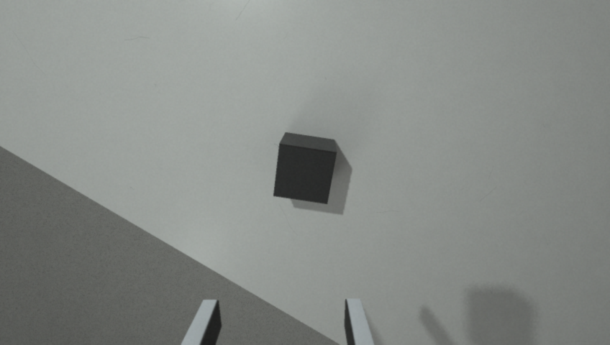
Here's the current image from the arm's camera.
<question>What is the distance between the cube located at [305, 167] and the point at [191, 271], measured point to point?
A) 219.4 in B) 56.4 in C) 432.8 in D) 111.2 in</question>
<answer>B)</answer>
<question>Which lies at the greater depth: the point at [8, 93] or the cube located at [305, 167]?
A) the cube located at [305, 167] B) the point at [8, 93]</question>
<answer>B)</answer>
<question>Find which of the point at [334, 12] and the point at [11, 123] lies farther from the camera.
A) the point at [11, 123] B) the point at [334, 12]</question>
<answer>A)</answer>
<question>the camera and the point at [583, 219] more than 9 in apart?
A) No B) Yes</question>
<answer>B)</answer>
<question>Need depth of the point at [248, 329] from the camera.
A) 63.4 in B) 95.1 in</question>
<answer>A)</answer>
